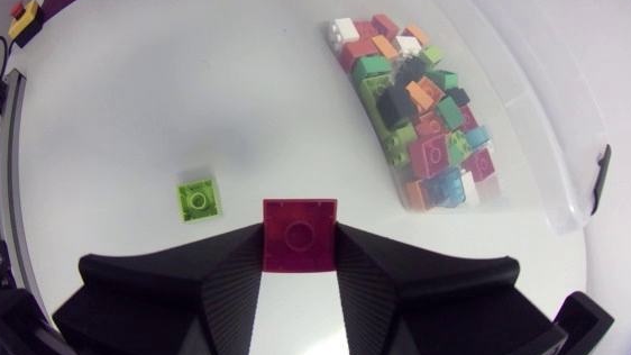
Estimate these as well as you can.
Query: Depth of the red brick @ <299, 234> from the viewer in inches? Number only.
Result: 4.4
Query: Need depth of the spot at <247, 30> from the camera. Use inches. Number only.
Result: 10.3
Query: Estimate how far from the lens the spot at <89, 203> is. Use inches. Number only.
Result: 7.2
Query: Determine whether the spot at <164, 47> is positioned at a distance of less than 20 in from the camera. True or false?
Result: True.
